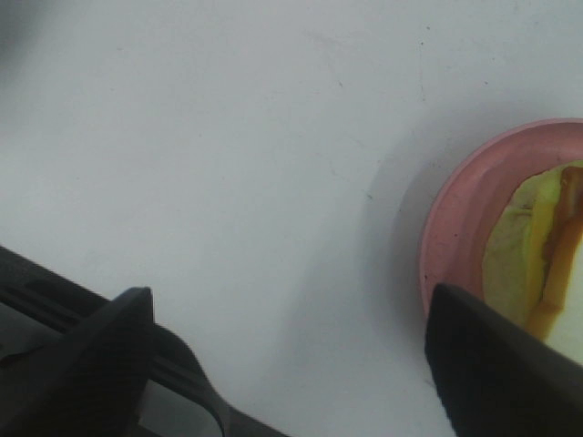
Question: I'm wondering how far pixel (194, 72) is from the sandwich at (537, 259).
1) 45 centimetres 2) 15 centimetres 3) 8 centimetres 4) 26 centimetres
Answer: 4

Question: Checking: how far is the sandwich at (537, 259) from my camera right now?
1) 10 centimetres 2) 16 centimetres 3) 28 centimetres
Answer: 3

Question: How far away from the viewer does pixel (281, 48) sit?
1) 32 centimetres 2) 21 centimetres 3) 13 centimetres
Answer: 1

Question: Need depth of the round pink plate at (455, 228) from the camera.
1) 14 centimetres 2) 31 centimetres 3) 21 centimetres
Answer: 2

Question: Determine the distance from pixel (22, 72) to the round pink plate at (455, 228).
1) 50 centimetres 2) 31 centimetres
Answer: 2

